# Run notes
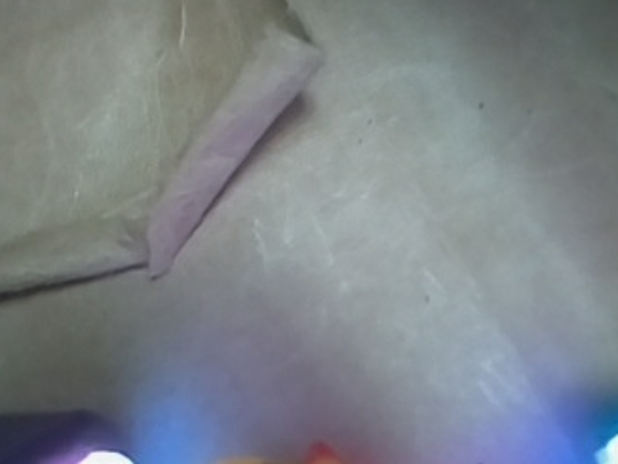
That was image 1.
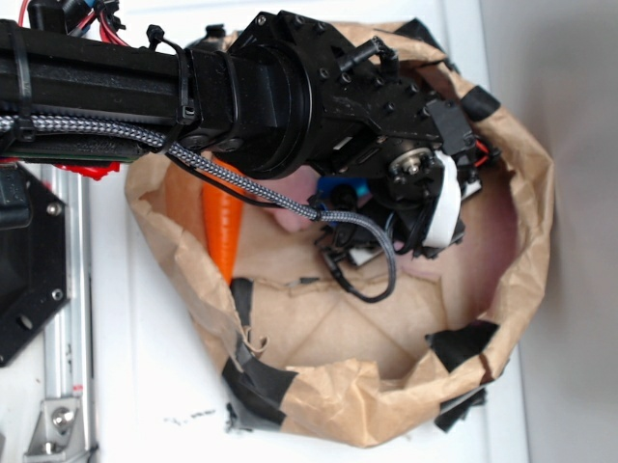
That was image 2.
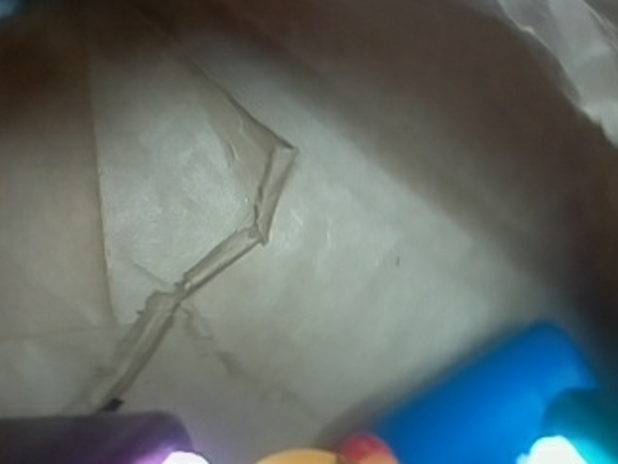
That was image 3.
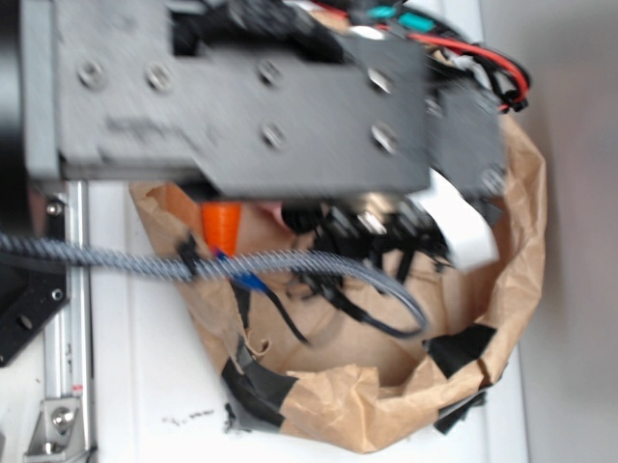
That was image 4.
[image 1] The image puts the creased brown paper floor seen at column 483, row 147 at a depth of 0.062 m.
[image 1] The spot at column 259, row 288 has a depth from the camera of 0.062 m.
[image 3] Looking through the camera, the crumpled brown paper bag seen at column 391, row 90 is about 0.172 m away.
